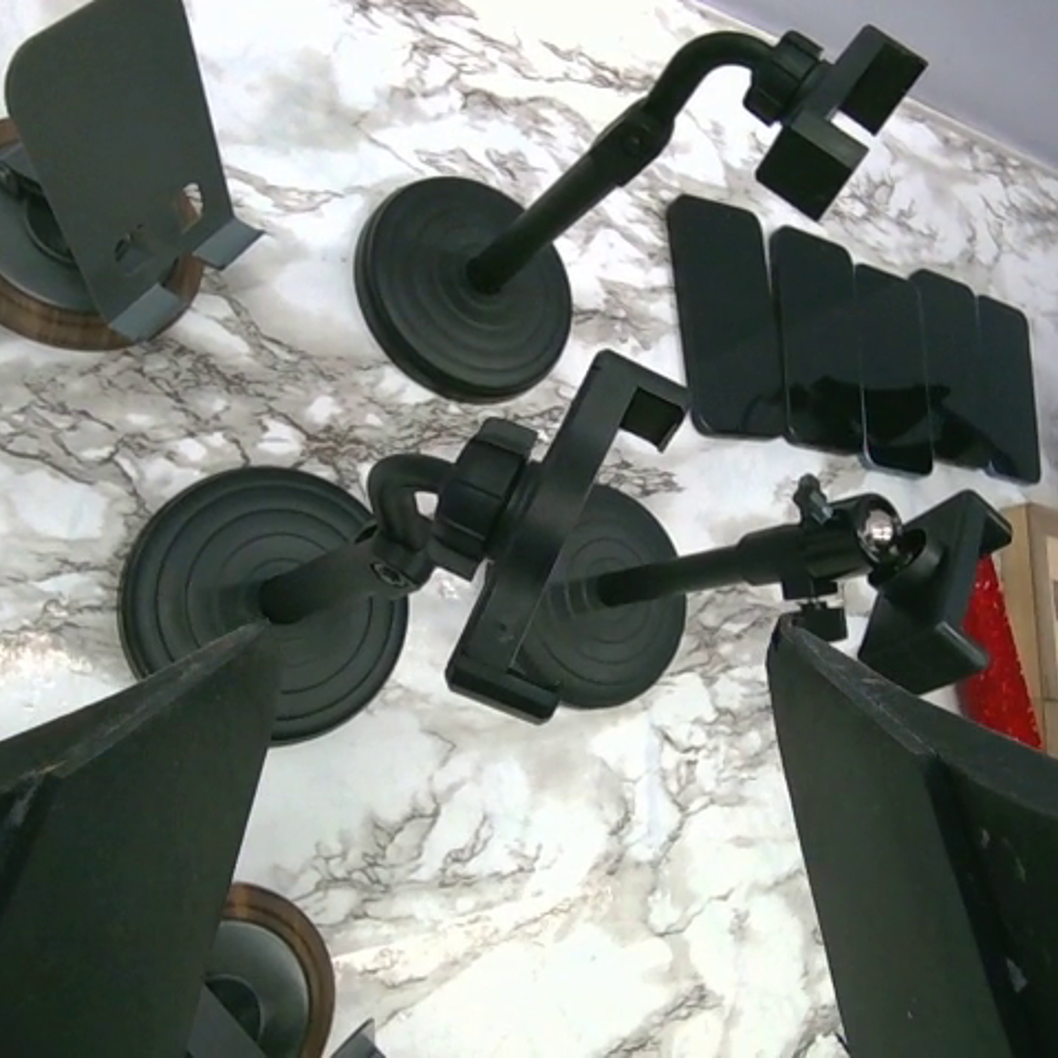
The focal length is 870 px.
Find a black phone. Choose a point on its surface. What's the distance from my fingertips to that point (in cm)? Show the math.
Where the fingertips would meet: at (522, 648), depth ≈ 14.9 cm
Black phone: at (717, 241), depth ≈ 52.2 cm
Ahead = object depth - fingertip depth = 52.2 - 14.9 = 37.3 cm
Right of the fingertips ≈ 10.2 cm
Down from the fingertips ≈ -20.0 cm
Straight-line distance = sqrt(ahead^2 + right^2 + down^2) = sqrt(37.3^2 + 10.2^2 + (-20.0)^2) = 43.5 cm
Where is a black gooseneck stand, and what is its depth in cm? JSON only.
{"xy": [461, 281], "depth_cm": 40.6}
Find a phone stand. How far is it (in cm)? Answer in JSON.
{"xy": [80, 210], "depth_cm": 26.4}
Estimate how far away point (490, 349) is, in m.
0.413
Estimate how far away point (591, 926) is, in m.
0.406
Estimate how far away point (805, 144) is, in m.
0.245
